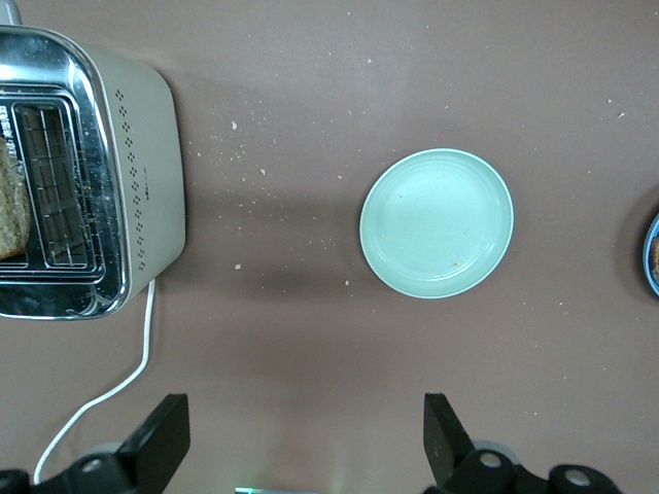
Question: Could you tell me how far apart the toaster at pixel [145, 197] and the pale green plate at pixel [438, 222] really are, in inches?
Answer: About 13.9 inches apart.

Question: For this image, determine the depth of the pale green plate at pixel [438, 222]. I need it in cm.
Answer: I'd estimate 53.2 centimetres.

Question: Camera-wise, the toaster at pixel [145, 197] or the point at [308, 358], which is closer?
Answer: The toaster at pixel [145, 197] is nearer the lens.

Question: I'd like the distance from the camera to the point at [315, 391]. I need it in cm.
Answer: Its depth is about 61.3 centimetres.

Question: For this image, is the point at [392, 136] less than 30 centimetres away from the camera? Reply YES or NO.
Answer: NO

